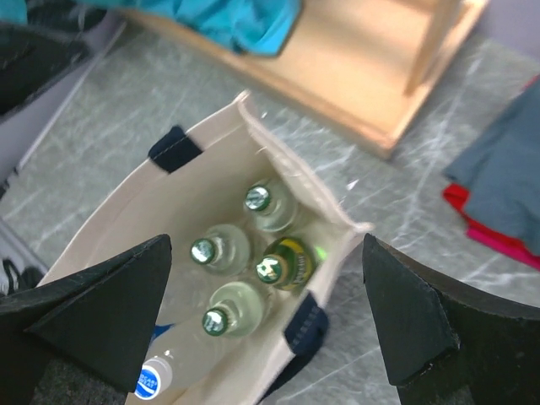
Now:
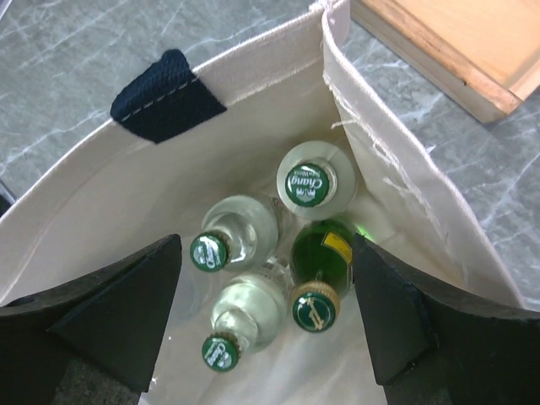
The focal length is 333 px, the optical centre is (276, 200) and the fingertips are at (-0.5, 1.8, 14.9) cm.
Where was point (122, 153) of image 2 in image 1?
[151, 180]
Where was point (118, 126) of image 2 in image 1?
[151, 163]
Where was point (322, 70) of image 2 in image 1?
[247, 129]
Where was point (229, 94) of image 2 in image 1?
[203, 143]
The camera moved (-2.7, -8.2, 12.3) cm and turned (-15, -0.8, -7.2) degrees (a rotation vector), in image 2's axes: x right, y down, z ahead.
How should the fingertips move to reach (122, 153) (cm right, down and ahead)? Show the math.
Match in image 1: (151, 180)
Lens distortion: small
Corrected for the turn = (151, 180) rotated by (15, 0.8, 7.2) degrees = (159, 73)
Disparity in y = 73 - 153 = -80 px
Pixels from centre = 73 - 200 = -127 px
Depth = (focal length × move down - pixels from centre × move ahead) / disparity = (333 × (-8.2) - (-127) × 12.3) / (-80) = (-2730.6 - (-1562.1)) / (-80) = -1168.5 / (-80) = 14.6 cm
Right of the camera = (x - centre x) × depth / focal length = (122 - 276) × 14.6 / 333 = -6.8 cm
Down from the camera = (y - centre y) × depth / focal length = (153 - 200) × 14.6 / 333 = -2.1 cm
From the fingertips = (right, down, depth) - fingertips = (-6.8, -2.1, 14.6) - (-0.5, 1.8, 14.9) = (-6.3, -3.9, -0.3) cm
Between the fingers? no
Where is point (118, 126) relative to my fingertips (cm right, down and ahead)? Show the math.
Match in image 1: (151, 163)
Lens distortion: small
Corrected for the turn = (151, 163) rotated by (15, 0.8, 7.2) degrees = (159, 54)
Disparity in y = 54 - 126 = -72 px
Pixels from centre = 54 - 200 = -146 px
Depth = (focal length × move down - pixels from centre × move ahead) / disparity = (333 × (-8.2) - (-146) × 12.3) / (-72) = (-2730.6 - (-1795.8)) / (-72) = -934.8 / (-72) = 13.0 cm
Right of the camera = (x - centre x) × depth / focal length = (118 - 276) × 13.0 / 333 = -6.2 cm
Down from the camera = (y - centre y) × depth / focal length = (126 - 200) × 13.0 / 333 = -2.9 cm
From the fingertips = (right, down, depth) - fingertips = (-6.2, -2.9, 13.0) - (-0.5, 1.8, 14.9) = (-5.7, -4.7, -1.9) cm
Between the fingers? no
